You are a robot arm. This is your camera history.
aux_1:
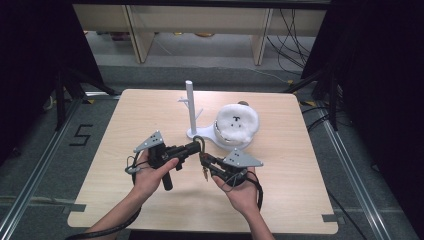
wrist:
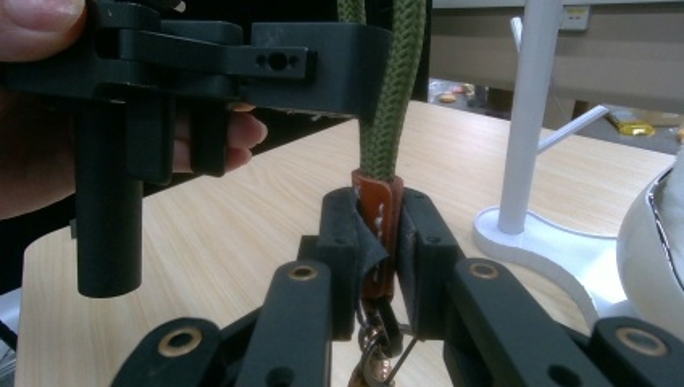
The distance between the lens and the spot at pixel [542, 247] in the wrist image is 10 in.
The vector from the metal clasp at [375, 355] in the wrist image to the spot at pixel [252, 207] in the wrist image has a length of 12 in.
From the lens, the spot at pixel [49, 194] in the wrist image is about 6 in away.
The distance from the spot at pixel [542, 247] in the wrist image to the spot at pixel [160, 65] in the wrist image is 11 in.
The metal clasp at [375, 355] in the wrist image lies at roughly 4 in from the camera.
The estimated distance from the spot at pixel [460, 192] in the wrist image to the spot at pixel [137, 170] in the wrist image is 12 in.
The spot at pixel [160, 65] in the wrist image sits 4 in from the camera.
